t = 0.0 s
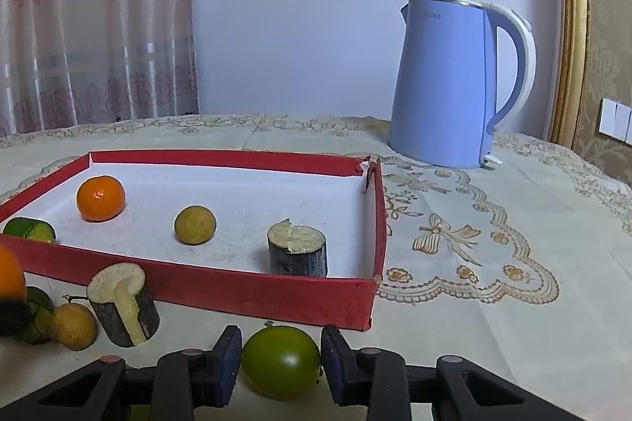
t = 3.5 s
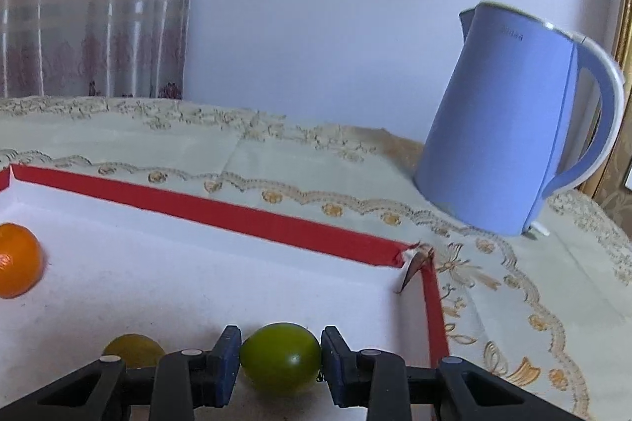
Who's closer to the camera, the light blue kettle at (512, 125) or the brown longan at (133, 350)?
brown longan
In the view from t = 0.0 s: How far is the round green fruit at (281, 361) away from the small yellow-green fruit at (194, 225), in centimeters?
15.5
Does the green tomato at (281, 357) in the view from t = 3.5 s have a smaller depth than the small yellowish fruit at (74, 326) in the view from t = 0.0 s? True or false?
true
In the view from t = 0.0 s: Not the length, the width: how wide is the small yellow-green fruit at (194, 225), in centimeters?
3.2
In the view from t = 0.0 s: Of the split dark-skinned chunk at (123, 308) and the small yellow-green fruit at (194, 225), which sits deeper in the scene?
small yellow-green fruit
